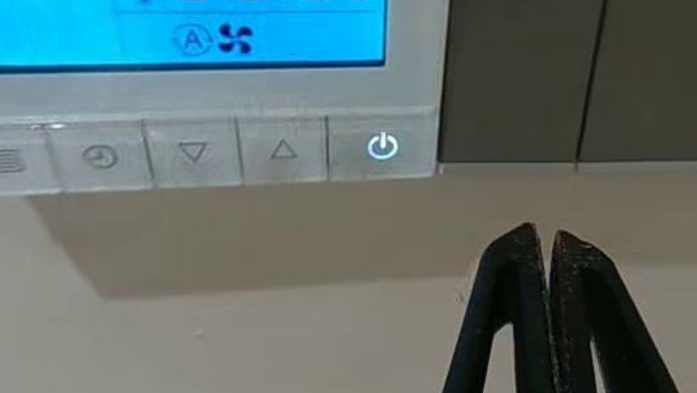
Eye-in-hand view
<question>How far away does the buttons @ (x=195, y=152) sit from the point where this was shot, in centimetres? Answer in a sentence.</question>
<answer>From the lens, the buttons @ (x=195, y=152) is about 16.1 centimetres away.</answer>
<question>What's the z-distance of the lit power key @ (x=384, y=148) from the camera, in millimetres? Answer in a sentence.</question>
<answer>The lit power key @ (x=384, y=148) is at a depth of 162 millimetres.</answer>
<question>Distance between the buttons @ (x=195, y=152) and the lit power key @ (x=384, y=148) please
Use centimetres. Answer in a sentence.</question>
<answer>The segment joining the buttons @ (x=195, y=152) and the lit power key @ (x=384, y=148) has a length of 3.4 centimetres.</answer>
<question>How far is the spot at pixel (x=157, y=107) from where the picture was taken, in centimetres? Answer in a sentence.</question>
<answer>Seen from the camera, the spot at pixel (x=157, y=107) lies at a depth of 15.5 centimetres.</answer>
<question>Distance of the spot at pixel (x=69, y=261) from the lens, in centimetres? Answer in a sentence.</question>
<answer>Relative to the camera, the spot at pixel (x=69, y=261) sits at a depth of 19.7 centimetres.</answer>
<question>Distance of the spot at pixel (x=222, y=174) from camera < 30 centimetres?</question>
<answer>Yes</answer>
